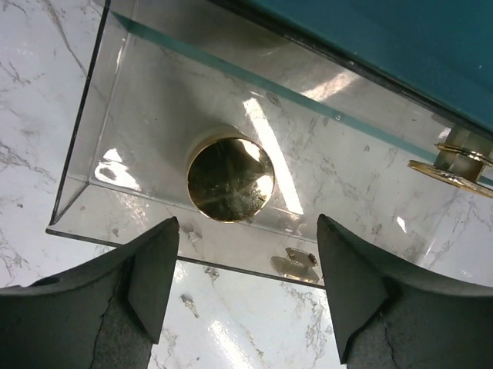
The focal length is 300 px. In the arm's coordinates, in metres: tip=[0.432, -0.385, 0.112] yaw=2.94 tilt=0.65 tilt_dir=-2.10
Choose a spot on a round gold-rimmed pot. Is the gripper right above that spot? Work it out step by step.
Round gold-rimmed pot: pixel (229, 179)
Where the gripper would land: (232, 198)
Error right in the image ≈ -0.001 m
Error up in the image ≈ 0.012 m
Image right, in the arm's axes = (cos(yaw), sin(yaw)) = (cos(2.94), sin(2.94)) = (-0.980, 0.200)
Image up, in the arm's axes = (-sin(yaw), cos(yaw)) = (-0.200, -0.980)
Move = error right × image right + error up × image up = -0.001 × (-0.980, 0.200) + 0.012 × (-0.200, -0.980) = (-0.001, -0.012) m
Goal = tip + move = (0.432, -0.385) + (-0.001, -0.012) = (0.431, -0.397) m
Distance to move = √((-0.001)² + (-0.012)²) = 0.012 m
Lined up (within 0.02 m)? 0.012 < 0.02, so yes
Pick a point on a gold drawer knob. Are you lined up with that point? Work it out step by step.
Gold drawer knob: pixel (454, 161)
Where the gripper would land: (232, 198)
Error right in the image ≈ 0.085 m
Error up in the image ≈ 0.032 m
Image right, in the arm's axes = (cos(yaw), sin(yaw)) = (cos(2.94), sin(2.94)) = (-0.980, 0.200)
Image up, in the arm's axes = (-sin(yaw), cos(yaw)) = (-0.200, -0.980)
Move = error right × image right + error up × image up = 0.085 × (-0.980, 0.200) + 0.032 × (-0.200, -0.980) = (-0.090, -0.014) m
Goal = tip + move = (0.432, -0.385) + (-0.090, -0.014) = (0.342, -0.399) m
Distance to move = √((-0.090)² + (-0.014)²) = 0.091 m
Lined up (within 0.02 m)? 0.091 ≥ 0.02, so no
